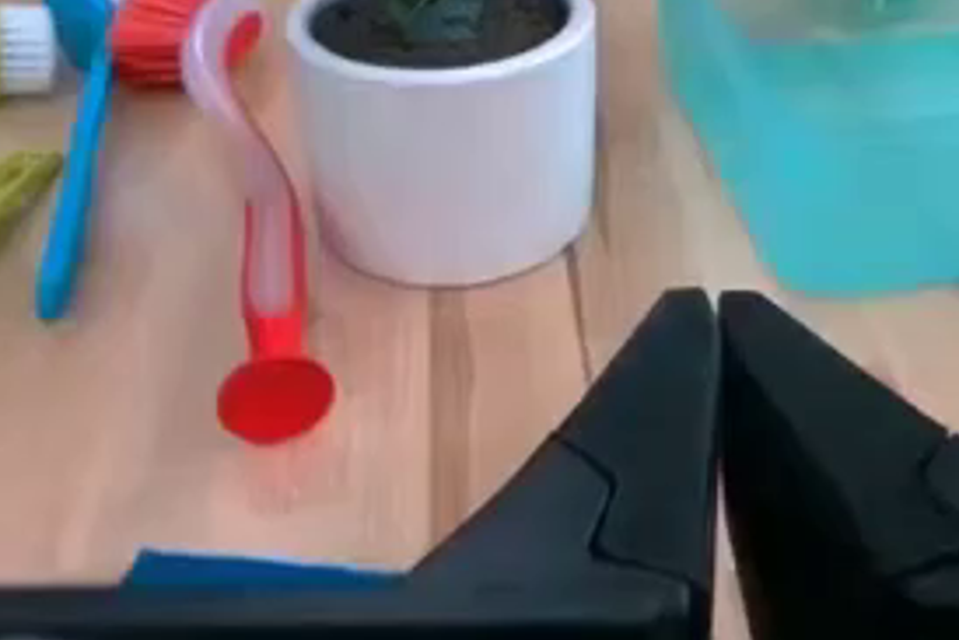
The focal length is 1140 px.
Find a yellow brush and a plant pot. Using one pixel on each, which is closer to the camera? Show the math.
Yellow brush: at (12, 29), depth ≈ 43.5 cm
Plant pot: at (453, 148), depth ≈ 32.8 cm
Depths: 32.8 < 43.5
Answer: plant pot
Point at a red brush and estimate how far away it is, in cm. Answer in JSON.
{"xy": [159, 8], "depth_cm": 45.2}
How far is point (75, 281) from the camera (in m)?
0.355
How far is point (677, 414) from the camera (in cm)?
7.8
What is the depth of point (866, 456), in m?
0.071
